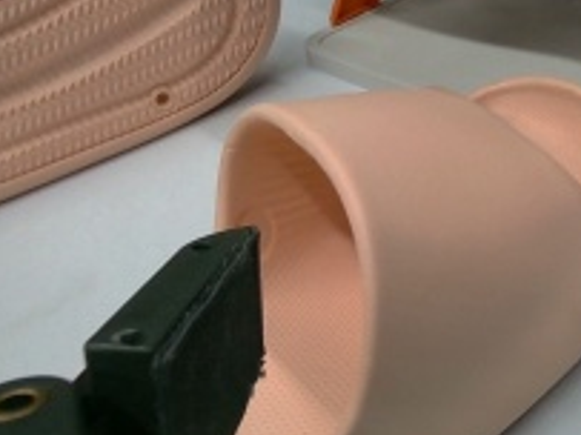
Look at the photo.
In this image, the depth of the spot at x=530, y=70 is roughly 0.29 meters.
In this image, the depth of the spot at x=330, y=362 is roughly 0.19 meters.
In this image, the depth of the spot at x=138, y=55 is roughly 0.34 meters.
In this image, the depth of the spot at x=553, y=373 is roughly 0.16 meters.
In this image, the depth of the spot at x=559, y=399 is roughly 0.17 meters.
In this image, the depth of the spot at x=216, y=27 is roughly 0.34 meters.
